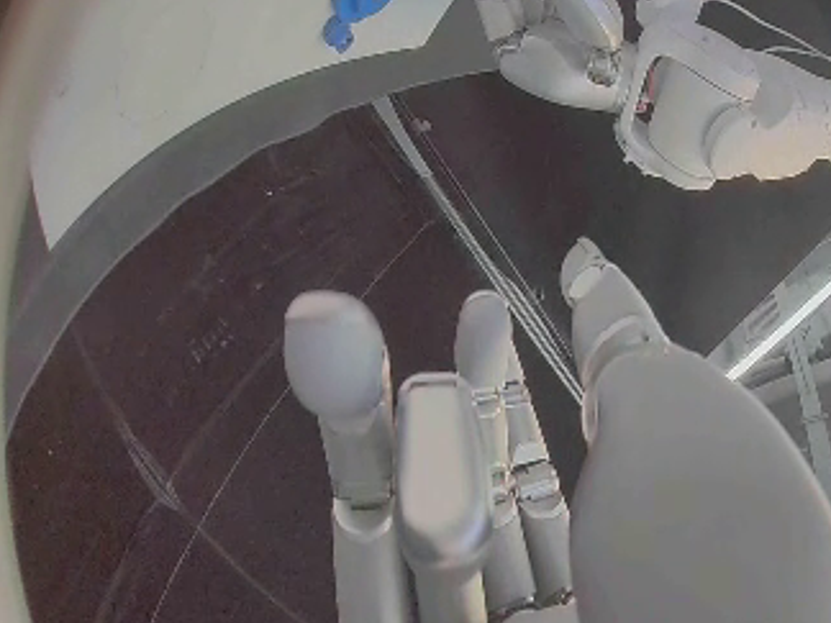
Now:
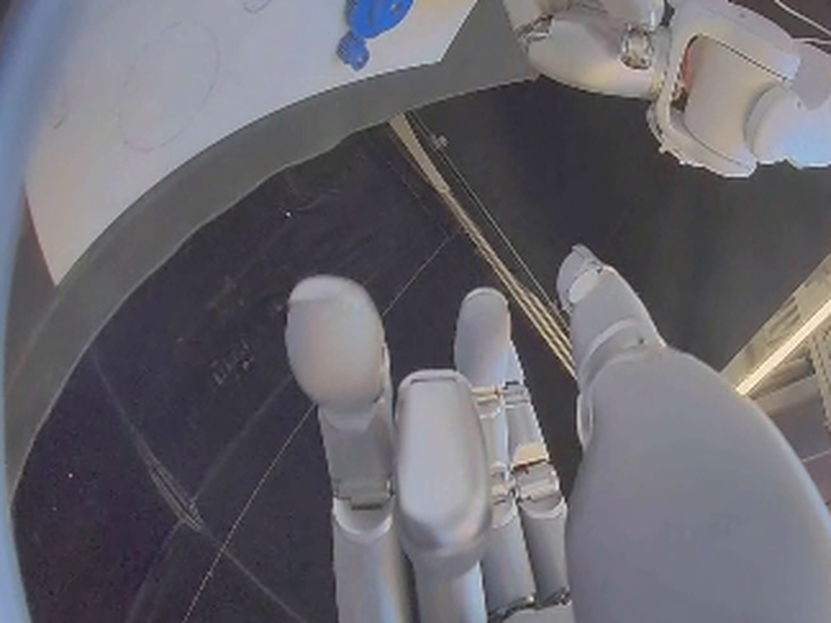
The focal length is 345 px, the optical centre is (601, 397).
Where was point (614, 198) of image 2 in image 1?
[595, 190]
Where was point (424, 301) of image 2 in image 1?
[402, 284]
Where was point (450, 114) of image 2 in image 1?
[431, 97]
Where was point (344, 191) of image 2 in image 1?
[327, 171]
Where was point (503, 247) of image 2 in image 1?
[484, 234]
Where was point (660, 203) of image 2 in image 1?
[641, 197]
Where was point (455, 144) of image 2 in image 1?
[436, 129]
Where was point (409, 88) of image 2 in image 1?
[391, 72]
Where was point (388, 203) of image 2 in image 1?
[370, 186]
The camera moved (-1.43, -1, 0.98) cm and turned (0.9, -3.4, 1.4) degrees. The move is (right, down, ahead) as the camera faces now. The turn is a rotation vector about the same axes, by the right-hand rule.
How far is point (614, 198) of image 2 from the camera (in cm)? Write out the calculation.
Same point in image 1: (595, 190)
Lens distortion: too large to triangulate
Depth ≈ 116.6 cm
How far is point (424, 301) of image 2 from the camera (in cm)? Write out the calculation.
Same point in image 1: (402, 284)
Lens distortion: too large to triangulate
Depth ≈ 80.6 cm
